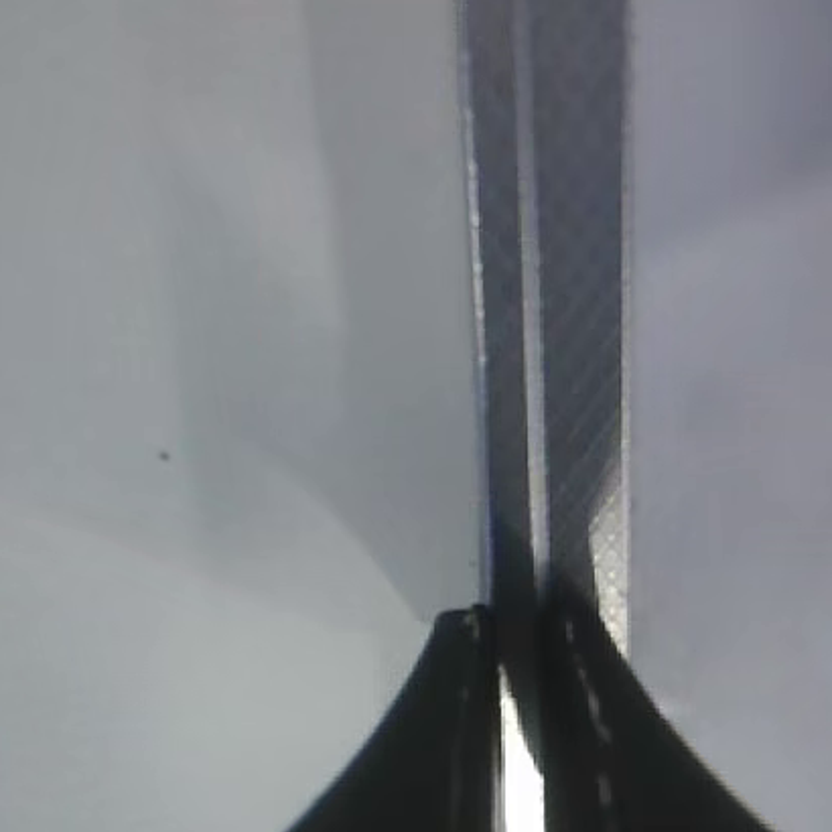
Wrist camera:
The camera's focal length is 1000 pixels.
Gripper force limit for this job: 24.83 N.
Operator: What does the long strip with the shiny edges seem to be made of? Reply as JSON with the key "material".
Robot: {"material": "metal"}
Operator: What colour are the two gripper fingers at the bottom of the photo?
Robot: Black
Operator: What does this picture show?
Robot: A blurry close-up shows two dark gripper fingertips at a long, dark grey strip with shiny edges, against a pale, softly shadowed background.
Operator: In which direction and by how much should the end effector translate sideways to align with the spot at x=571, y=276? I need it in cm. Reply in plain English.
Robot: Should be 0.4 centimeters to the right.
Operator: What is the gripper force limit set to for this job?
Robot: The gripper force limit is 24.83 N.
